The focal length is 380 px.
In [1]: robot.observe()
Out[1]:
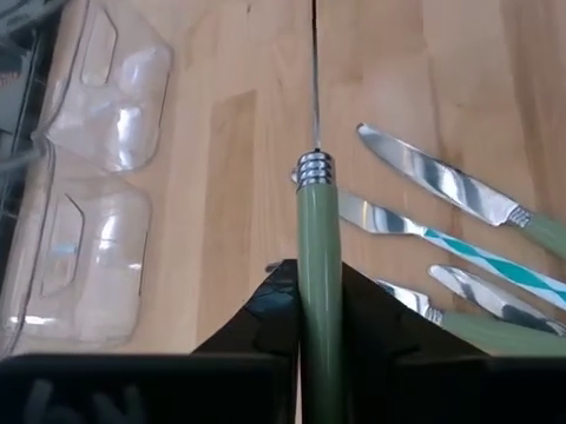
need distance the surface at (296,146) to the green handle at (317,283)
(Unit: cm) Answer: 22.3 centimeters.
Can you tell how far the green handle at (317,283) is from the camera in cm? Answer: 8.5 centimeters.
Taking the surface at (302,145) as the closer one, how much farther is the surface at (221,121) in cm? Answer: 4.9 centimeters.
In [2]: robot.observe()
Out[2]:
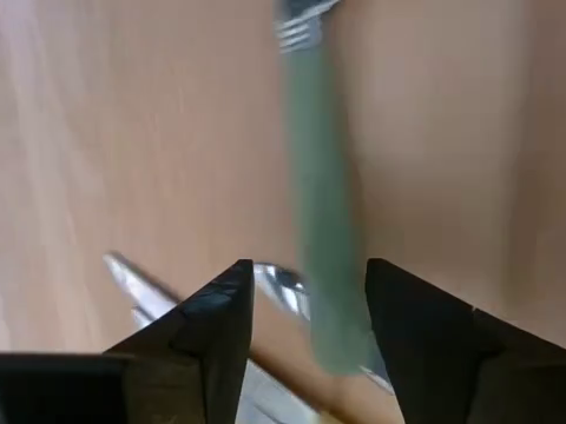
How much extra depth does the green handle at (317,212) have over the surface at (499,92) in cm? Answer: 2.5 centimeters.
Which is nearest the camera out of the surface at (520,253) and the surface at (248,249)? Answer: The surface at (520,253).
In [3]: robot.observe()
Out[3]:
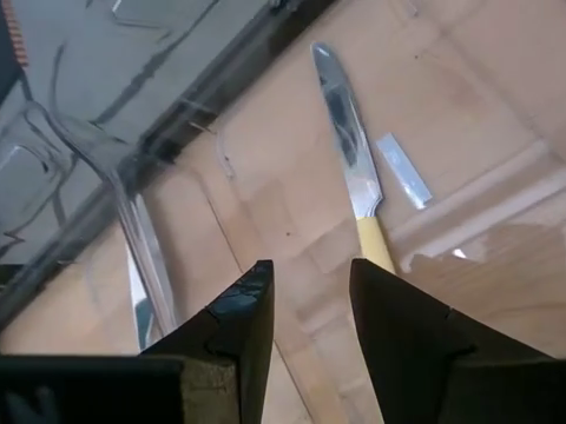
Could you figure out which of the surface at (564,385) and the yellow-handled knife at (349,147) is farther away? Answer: The yellow-handled knife at (349,147).
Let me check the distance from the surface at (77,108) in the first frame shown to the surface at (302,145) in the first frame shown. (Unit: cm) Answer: 18.2 centimeters.
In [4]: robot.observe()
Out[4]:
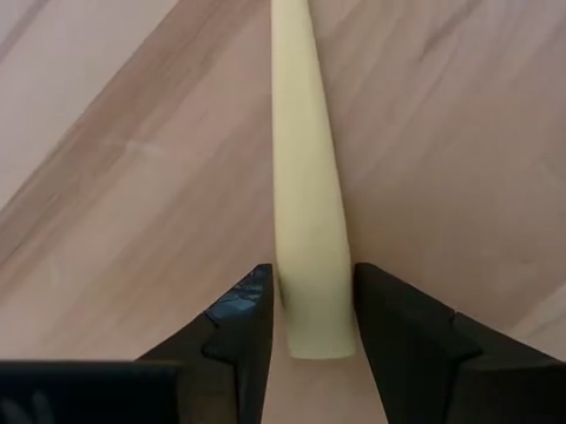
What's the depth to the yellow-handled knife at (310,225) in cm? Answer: 10.6 centimeters.
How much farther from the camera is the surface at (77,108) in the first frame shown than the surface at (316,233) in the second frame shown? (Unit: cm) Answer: 18.0 centimeters.
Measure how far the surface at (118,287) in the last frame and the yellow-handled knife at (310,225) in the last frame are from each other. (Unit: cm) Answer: 7.0 centimeters.
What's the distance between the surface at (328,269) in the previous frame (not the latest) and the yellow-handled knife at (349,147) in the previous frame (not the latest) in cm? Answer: 6.7 centimeters.
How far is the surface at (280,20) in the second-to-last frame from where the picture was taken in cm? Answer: 22.6 centimeters.
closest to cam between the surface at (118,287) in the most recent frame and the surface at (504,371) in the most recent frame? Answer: The surface at (504,371) in the most recent frame.
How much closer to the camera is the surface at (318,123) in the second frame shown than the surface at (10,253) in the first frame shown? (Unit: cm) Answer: 34.6 centimeters.
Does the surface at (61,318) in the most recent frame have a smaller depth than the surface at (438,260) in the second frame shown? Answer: No.
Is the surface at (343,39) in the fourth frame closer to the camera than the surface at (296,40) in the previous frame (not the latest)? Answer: Yes.
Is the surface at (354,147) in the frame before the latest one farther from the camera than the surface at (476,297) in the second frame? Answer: Yes.
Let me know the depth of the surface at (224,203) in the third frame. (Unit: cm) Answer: 24.9 centimeters.
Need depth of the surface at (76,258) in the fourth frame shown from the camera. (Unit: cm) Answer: 13.1 centimeters.
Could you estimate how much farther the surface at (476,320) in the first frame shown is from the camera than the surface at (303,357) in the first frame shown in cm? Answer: 12.3 centimeters.
